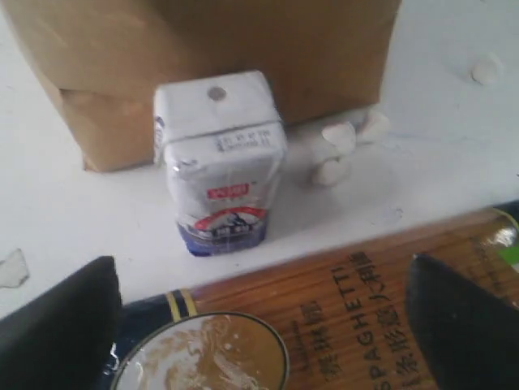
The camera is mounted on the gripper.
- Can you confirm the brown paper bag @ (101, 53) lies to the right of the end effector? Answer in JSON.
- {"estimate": false}
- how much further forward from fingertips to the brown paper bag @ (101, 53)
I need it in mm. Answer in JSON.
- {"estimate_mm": 65}
